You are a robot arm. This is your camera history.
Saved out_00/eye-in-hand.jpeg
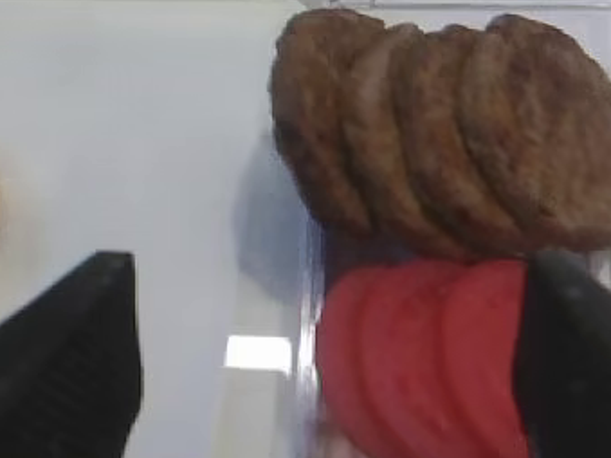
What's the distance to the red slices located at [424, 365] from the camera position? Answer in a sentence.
That's 0.295 m.
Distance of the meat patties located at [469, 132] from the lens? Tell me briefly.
0.308 m or so.
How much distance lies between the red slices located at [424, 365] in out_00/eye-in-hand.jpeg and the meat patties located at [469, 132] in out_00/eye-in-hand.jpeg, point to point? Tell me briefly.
About 0.082 m apart.
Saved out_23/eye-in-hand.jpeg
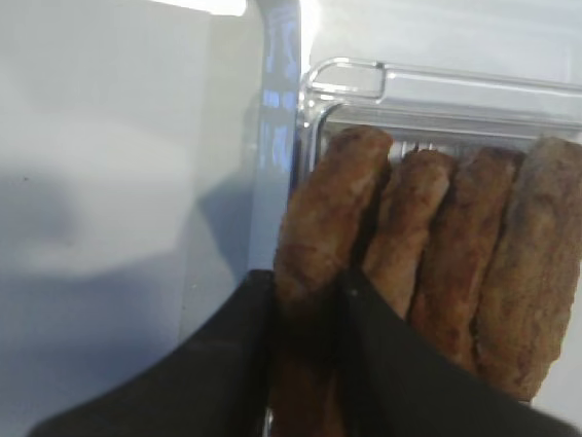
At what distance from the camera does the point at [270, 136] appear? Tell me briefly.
Looks like 0.175 m.
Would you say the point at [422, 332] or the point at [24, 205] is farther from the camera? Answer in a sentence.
That's the point at [24, 205].
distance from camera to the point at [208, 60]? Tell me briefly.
About 0.166 m from the camera.
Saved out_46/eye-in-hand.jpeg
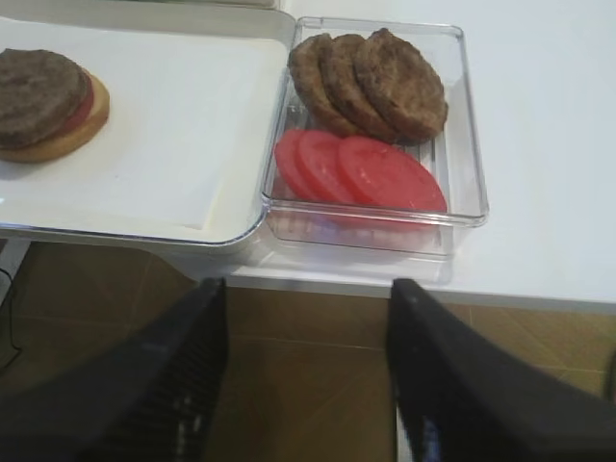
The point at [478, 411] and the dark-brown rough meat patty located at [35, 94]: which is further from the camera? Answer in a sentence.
My answer is the dark-brown rough meat patty located at [35, 94].
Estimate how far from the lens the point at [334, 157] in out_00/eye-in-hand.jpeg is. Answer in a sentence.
The depth is 0.305 m.
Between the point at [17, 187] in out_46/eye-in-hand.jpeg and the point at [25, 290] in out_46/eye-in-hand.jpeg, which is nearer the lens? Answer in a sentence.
I'd say the point at [17, 187] in out_46/eye-in-hand.jpeg.
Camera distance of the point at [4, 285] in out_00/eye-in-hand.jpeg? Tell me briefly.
Looks like 0.363 m.
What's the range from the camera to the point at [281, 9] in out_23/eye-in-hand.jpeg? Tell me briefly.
0.162 m from the camera.
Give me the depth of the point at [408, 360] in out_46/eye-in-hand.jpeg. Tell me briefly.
Close to 0.102 m.
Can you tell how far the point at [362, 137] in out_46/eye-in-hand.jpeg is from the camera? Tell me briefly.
Somewhere near 0.331 m.
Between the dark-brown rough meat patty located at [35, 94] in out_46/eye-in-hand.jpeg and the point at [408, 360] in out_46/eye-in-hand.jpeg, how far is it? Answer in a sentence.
It's about 0.337 m.
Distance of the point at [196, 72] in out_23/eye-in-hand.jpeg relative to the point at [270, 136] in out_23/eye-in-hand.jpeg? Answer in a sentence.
It's about 0.032 m.
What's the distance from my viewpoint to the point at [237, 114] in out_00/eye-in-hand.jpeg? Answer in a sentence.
I'd say 0.386 m.
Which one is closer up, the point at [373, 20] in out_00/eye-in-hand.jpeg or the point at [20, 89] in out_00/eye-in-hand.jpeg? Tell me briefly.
the point at [373, 20] in out_00/eye-in-hand.jpeg
